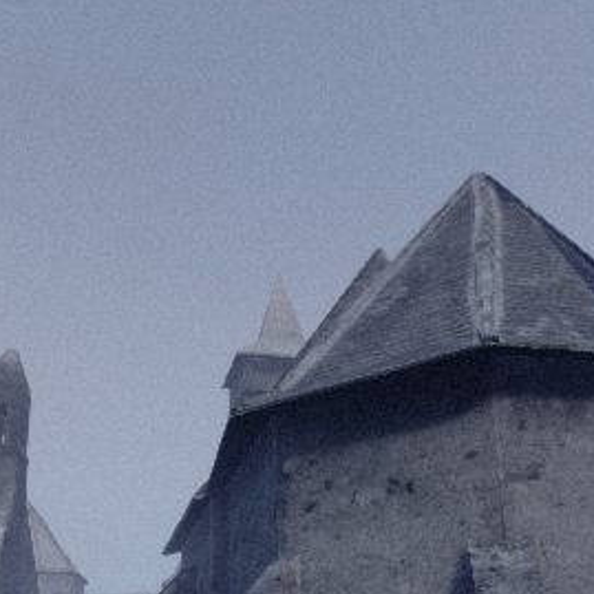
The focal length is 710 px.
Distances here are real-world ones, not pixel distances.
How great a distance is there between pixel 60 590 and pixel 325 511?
37559mm

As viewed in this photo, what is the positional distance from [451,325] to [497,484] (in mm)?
2231

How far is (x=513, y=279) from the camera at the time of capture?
983cm

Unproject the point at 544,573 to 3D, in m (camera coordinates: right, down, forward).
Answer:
(2.75, 3.08, 7.39)

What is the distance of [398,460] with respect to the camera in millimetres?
8681

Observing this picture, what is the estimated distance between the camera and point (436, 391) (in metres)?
8.70

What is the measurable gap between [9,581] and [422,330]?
15693mm

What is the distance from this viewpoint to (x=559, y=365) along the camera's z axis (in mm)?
8590

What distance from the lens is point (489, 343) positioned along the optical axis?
7.77 m

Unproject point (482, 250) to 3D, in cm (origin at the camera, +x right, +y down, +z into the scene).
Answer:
(263, -55, 1033)

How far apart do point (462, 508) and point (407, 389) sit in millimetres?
1724

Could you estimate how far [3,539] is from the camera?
18.1 m

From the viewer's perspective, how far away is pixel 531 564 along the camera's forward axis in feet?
23.4

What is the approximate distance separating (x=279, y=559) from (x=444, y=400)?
321 centimetres

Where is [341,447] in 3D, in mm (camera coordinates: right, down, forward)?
(601, 2073, 9311)

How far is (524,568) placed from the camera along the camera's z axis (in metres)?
7.09

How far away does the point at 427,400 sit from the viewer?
8.73 m

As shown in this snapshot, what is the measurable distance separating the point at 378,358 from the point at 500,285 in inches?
73.8
